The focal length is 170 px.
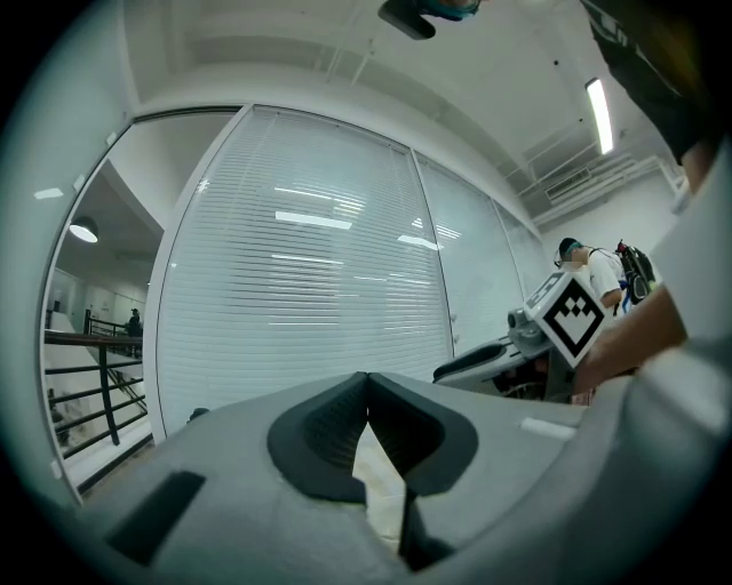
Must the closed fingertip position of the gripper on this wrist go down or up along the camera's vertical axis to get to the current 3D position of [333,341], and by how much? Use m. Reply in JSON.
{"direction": "down", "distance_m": 0.100}

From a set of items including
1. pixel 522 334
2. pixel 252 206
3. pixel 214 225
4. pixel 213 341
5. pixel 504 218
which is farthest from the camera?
pixel 504 218

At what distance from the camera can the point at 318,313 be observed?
0.513 metres

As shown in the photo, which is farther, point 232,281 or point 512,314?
point 232,281

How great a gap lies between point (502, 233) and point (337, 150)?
4.717 ft

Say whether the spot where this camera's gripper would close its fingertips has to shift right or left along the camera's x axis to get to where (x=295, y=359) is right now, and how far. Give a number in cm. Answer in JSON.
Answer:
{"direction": "left", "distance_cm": 21.1}

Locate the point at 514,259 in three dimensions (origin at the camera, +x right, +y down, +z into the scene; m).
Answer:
(1.273, -0.272, 1.217)

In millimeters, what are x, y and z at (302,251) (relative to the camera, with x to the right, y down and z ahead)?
(-208, -128, 533)

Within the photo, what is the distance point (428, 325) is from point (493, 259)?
80.1cm

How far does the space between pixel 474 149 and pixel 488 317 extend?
2359 mm

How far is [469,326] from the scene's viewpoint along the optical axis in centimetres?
75.8

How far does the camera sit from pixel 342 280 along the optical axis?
568 millimetres

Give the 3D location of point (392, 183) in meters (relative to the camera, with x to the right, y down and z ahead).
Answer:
(0.132, -0.547, 0.786)

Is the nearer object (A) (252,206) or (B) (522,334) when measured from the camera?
(B) (522,334)

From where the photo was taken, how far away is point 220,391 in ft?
1.111

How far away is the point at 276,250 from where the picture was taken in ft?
1.631

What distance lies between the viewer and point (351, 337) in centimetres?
53.8

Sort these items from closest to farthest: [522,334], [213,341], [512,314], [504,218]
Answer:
[522,334]
[512,314]
[213,341]
[504,218]

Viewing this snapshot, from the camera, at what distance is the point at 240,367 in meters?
0.383

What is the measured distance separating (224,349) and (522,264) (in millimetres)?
2121

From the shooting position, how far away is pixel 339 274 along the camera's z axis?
0.567 meters

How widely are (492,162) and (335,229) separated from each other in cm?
286.5

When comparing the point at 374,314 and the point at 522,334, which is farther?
the point at 374,314

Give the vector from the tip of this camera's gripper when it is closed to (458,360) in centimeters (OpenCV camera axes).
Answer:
(11.3, 3.9, 9.5)

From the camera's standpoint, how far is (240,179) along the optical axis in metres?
0.481

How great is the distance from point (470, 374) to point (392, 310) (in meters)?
0.468

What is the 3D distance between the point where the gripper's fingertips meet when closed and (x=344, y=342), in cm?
43.7
